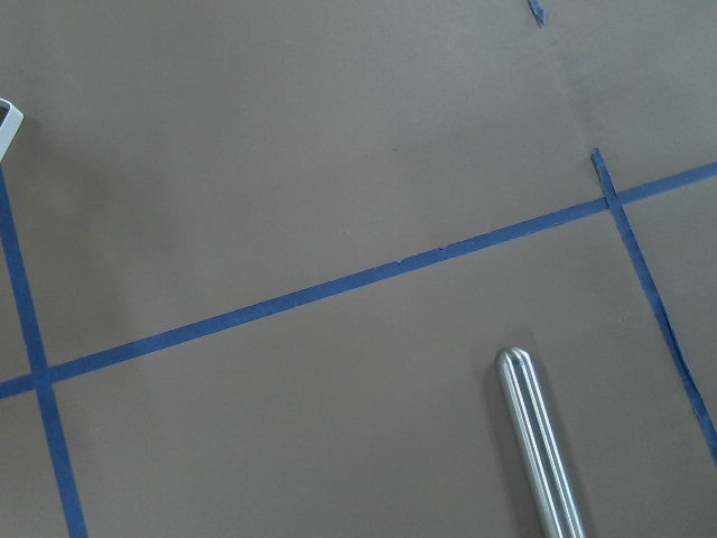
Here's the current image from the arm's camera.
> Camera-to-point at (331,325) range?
34.3 cm.
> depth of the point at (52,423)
31.5 cm.
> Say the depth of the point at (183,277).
33.9 cm.
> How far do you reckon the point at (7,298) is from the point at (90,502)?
13.6 cm.
